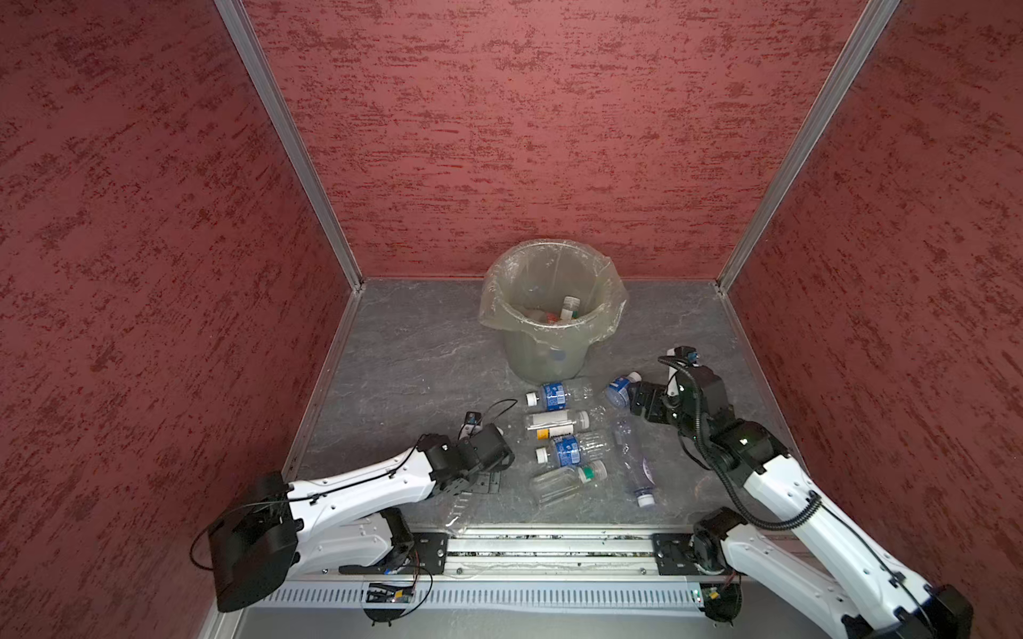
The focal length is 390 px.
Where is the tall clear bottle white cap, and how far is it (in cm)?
(638, 458), 88.5 cm
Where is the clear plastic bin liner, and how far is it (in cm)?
(558, 295), 101.0 cm
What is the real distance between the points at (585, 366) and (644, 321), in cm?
24.3
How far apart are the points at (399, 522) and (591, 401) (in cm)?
48.7
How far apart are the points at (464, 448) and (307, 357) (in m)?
0.625
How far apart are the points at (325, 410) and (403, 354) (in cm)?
23.1
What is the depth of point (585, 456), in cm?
83.5
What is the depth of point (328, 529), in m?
0.473
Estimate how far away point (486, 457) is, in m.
0.629
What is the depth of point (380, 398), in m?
0.992
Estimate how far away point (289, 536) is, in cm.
41.3
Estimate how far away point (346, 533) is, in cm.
59.0
